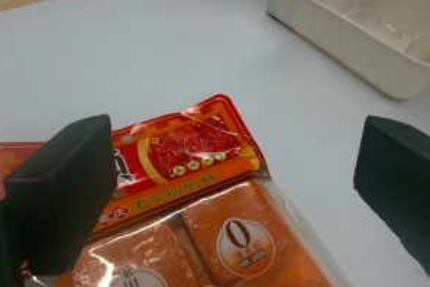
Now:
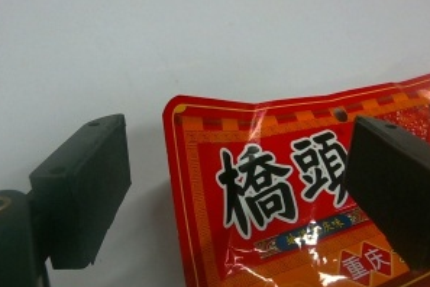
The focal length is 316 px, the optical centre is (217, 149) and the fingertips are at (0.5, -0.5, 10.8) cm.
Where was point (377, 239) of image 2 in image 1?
[127, 203]
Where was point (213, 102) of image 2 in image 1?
[25, 143]
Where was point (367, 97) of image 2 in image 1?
[149, 125]
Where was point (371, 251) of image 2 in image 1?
[118, 209]
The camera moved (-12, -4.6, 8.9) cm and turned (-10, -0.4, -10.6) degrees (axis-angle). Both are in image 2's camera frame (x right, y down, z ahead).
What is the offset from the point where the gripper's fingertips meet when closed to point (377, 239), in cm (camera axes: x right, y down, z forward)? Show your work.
Same point in image 1: (127, 203)
Lens distortion: small
Corrected for the turn = (127, 203) rotated by (10, 0.4, 10.6) degrees = (127, 131)
Parallax in x = 127 - 377 = -250 px
Pixels from centre = 127 - 217 = -90 px
Depth = (focal length * move right - pixels from centre * move ahead) / parallax = (316 * (-12) - (-90) * 8.9) / (-250) = (-3792 - (-801)) / (-250) = -2991 / (-250) = 12.0 cm
Right of the camera = (x - centre x) * depth / focal length = (377 - 217) * 12.0 / 316 = 6.1 cm
Down from the camera = (y - centre y) * depth / focal length = (239 - 149) * 12.0 / 316 = 3.4 cm
Offset = (right, down, depth) - fingertips = (6.1, 3.4, 12.0) - (0.5, -0.5, 10.8) = (5.6, 3.9, 1.2) cm
Would closing now pinch that exact spot? no
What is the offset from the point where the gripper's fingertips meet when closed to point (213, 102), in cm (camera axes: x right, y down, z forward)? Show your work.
Same point in image 1: (25, 143)
Lens distortion: small
Corrected for the turn = (25, 143) rotated by (10, 0.4, 10.6) degrees = (32, 51)
Parallax in x = 32 - 213 = -181 px
Pixels from centre = 32 - 217 = -185 px
Depth = (focal length * move right - pixels from centre * move ahead) / parallax = (316 * (-12) - (-185) * 8.9) / (-181) = (-3792 - (-1646.5)) / (-181) = -2145.5 / (-181) = 11.9 cm
Right of the camera = (x - centre x) * depth / focal length = (213 - 217) * 11.9 / 316 = -0.2 cm
Down from the camera = (y - centre y) * depth / focal length = (102 - 149) * 11.9 / 316 = -1.8 cm
Offset = (right, down, depth) - fingertips = (-0.2, -1.8, 11.9) - (0.5, -0.5, 10.8) = (-0.7, -1.3, 1.1) cm
Would closing now pinch that exact spot? maybe
